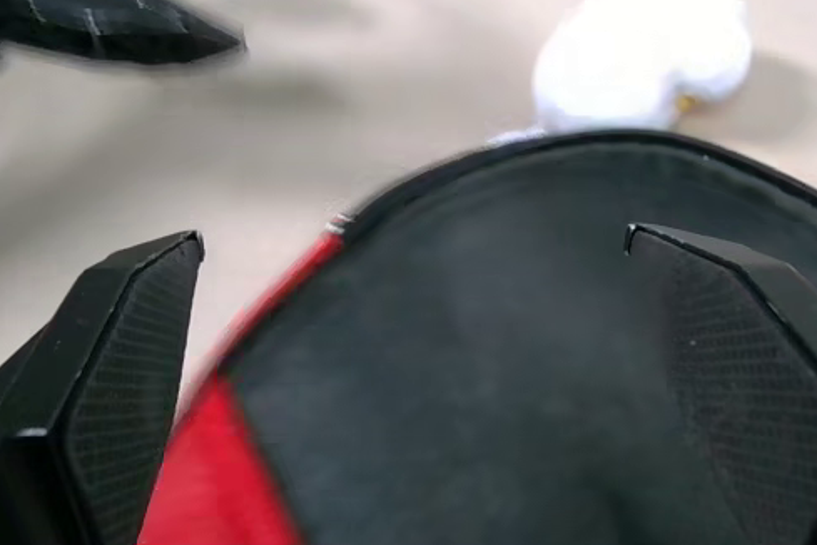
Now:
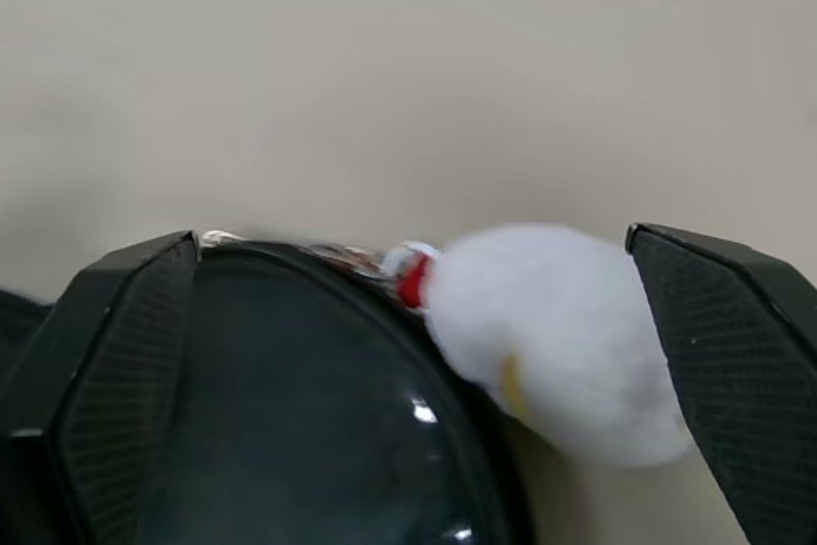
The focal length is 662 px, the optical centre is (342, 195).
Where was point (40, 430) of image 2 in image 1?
on the gripper
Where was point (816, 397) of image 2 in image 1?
on the gripper
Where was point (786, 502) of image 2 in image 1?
on the gripper
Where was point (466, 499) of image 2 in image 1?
out of view
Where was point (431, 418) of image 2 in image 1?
out of view
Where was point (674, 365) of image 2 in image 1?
on the gripper
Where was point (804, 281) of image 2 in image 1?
on the gripper
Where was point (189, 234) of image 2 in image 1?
on the gripper
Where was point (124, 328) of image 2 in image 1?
on the gripper
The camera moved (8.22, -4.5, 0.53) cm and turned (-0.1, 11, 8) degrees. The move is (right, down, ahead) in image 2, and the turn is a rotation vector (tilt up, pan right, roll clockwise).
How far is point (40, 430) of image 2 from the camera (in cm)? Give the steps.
In image 1: it moves with the camera, so can't triangulate
Depth by eye: about 5.8 cm
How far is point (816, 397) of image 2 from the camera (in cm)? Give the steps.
In image 1: it moves with the camera, so can't triangulate
Depth by eye: about 6.3 cm
